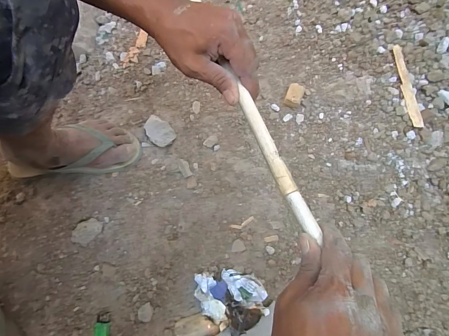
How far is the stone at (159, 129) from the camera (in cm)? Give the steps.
Opposite edges: (145, 121), (172, 142)
Actual size ≈ 7.5 cm
Size in pixels = √((172 − 145)² + (142 − 121)²) = 34 px
Focal length ≈ 280 px
Distance = focal length × actual size ÷ size in pixels = 280 × 7.5 ÷ 34 = 61.8 cm
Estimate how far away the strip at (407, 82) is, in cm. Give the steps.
Opposite edges: (394, 45), (418, 128)
Actual size ≈ 19.4 cm
Size in pixels = √((418 − 394)² + (128 − 45)²) = 86 px
Distance = focal length × actual size ÷ size in pixels = 280 × 19.4 ÷ 86 = 63.2 cm
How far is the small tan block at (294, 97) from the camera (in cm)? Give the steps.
Opposite edges: (298, 84), (289, 107)
Actual size ≈ 5.6 cm
Size in pixels = √((298 − 289)² + (107 − 84)²) = 25 px
Distance = focal length × actual size ÷ size in pixels = 280 × 5.6 ÷ 25 = 62.7 cm
